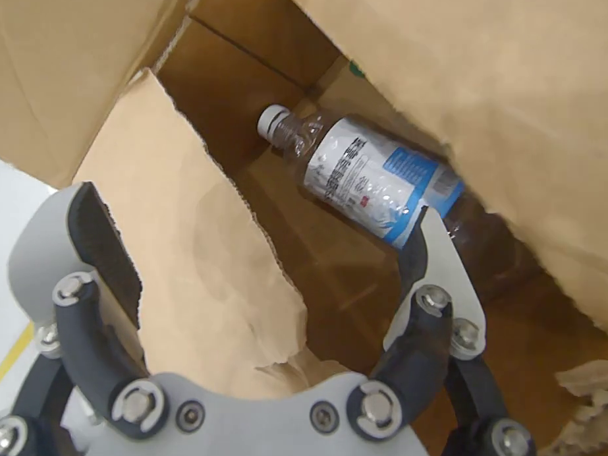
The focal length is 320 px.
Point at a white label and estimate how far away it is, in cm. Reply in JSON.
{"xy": [364, 173], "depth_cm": 20.4}
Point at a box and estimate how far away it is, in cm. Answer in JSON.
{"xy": [115, 38], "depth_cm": 16.3}
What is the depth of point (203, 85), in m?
0.21
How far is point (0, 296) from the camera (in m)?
2.17
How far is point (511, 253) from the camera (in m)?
0.22
